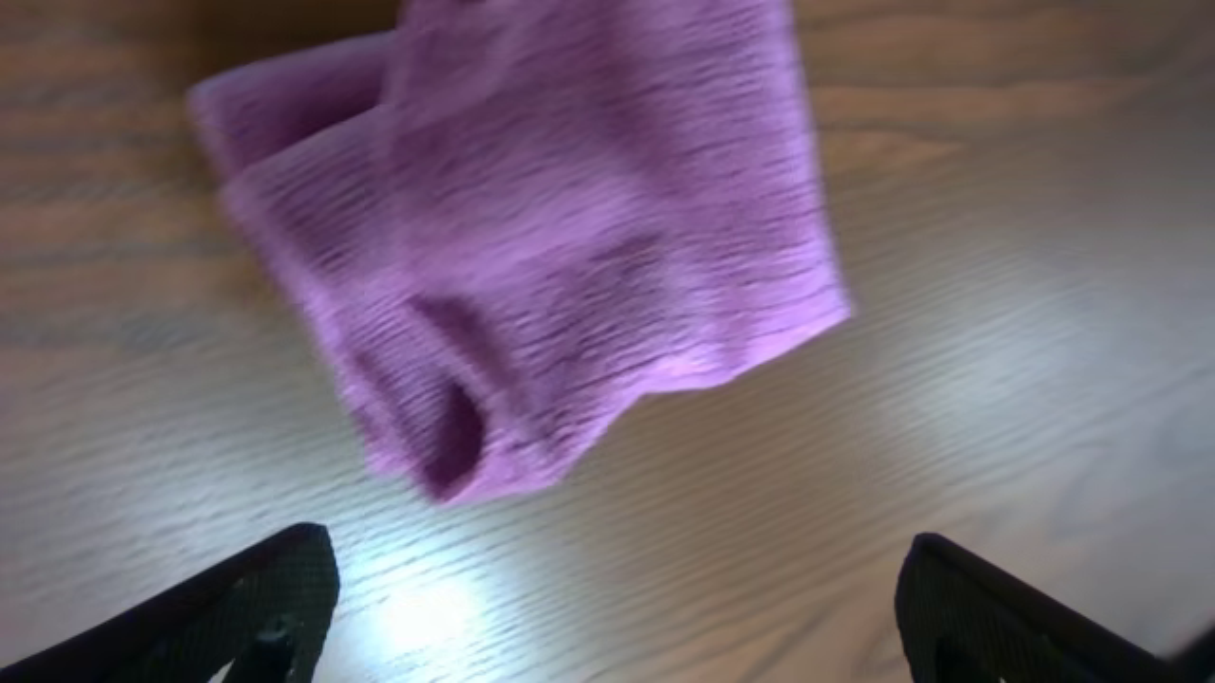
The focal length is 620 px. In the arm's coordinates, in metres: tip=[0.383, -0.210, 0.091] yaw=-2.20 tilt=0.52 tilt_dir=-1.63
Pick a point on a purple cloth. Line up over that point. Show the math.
Purple cloth: pixel (524, 192)
Going straight down, the gripper lands at: (517, 462)
Offset right in the image ~ 0.006 m
Offset up in the image ~ 0.059 m
Image right, in the arm's axes = (cos(yaw), sin(yaw)) = (cos(-2.20), sin(-2.20)) = (-0.589, -0.808)
Image up, in the arm's axes = (-sin(yaw), cos(yaw)) = (0.808, -0.589)
Move = offset right * image right + offset up * image up = 0.006 * (-0.589, -0.808) + 0.059 * (0.808, -0.589) = (0.044, -0.040) m
Target = tip + move = (0.383, -0.210) + (0.044, -0.040) = (0.427, -0.250) m
Distance to move = sqrt(0.044**2 + (-0.040)**2) = 0.059 m
Lined up before moving (within 0.02 m)? 0.059 >= 0.02, so no
